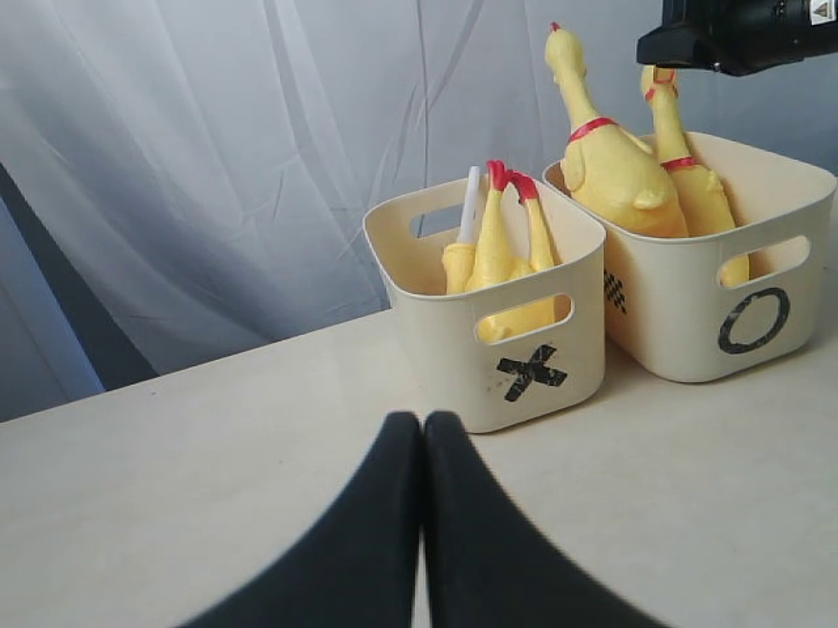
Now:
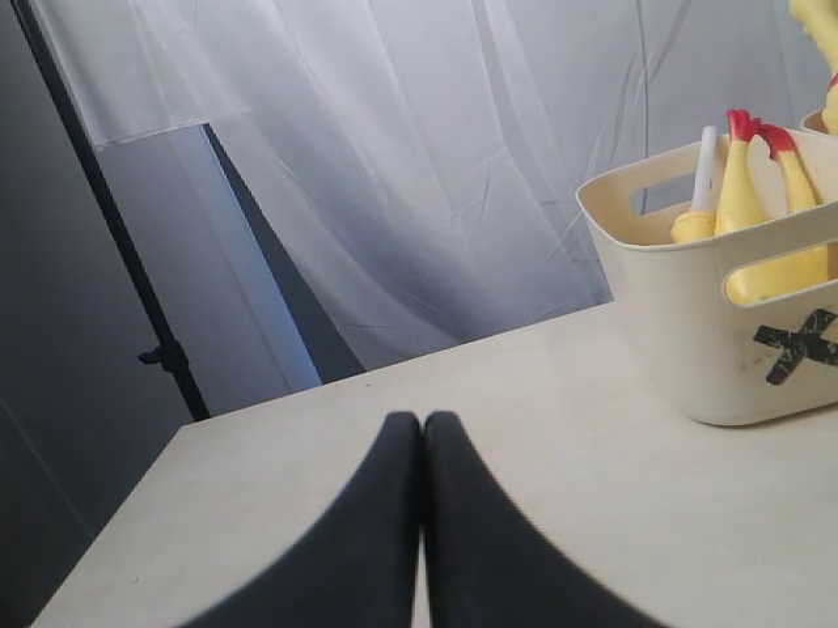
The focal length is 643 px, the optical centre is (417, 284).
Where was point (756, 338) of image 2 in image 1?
[498, 367]
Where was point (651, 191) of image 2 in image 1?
[427, 217]
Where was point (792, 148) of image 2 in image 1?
[535, 196]
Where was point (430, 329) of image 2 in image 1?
[221, 319]
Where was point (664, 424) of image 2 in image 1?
hidden
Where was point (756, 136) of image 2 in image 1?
[509, 184]
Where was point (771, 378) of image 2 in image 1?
[509, 397]
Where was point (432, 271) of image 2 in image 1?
[223, 267]
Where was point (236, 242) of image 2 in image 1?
out of view
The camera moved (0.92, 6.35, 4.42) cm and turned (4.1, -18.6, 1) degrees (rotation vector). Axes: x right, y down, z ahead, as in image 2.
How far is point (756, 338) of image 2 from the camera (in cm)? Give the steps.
Match in image 1: (498, 367)
Lens distortion: small
Without the rotation = (498, 367) rotated by (-4.1, 18.6, -1) degrees = (732, 422)
Parallax in y = 422 − 338 = 84 px
Pixels from centre = 422 − 284 = 138 px
Depth = (focal length × move down − pixels from centre × move ahead) / parallax = (643 × 6.35 − 138 × 4.42) / 84 = (4083.05 − 609.96) / 84 = 3473.09 / 84 = 41.3 cm
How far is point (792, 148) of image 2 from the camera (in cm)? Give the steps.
Match in image 1: (535, 196)
Lens distortion: small
Without the rotation = (535, 196) rotated by (-4.1, 18.6, -1) degrees = (770, 231)
Parallax in y = 231 − 148 = 83 px
Pixels from centre = 231 − 284 = -53 px
Depth = (focal length × move down − pixels from centre × move ahead) / parallax = (643 × 6.35 − (-53) × 4.42) / 83 = (4083.05 − (-234.26)) / 83 = 4317.31 / 83 = 52.0 cm
